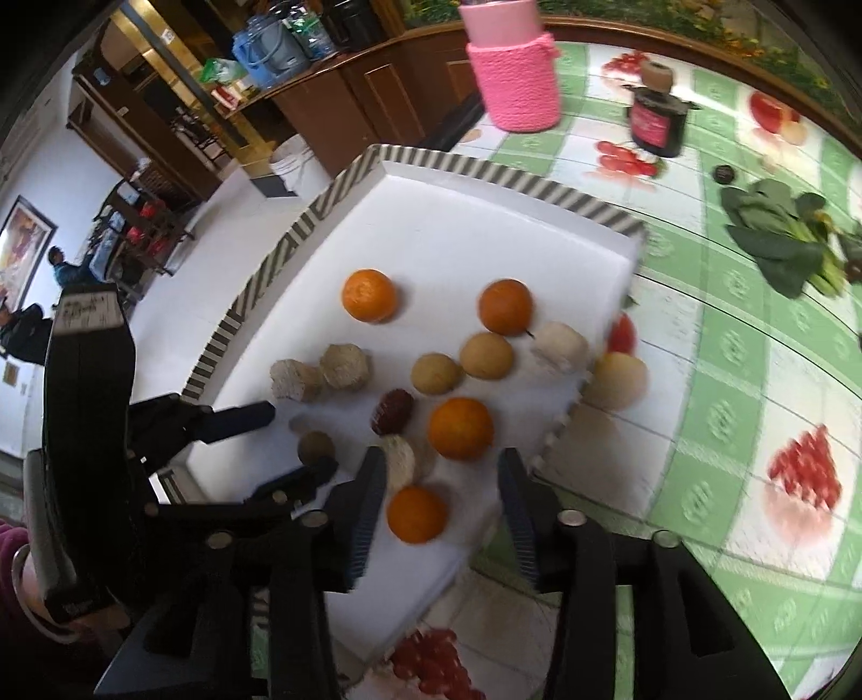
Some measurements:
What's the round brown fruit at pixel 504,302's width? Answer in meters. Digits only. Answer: 0.029
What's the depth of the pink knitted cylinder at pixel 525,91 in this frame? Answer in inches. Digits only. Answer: 8.2
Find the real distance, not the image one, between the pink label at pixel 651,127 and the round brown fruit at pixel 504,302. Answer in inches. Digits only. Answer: 9.2
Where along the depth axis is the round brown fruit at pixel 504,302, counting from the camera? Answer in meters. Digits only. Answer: 0.165
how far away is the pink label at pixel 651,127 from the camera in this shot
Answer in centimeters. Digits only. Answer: 18.5
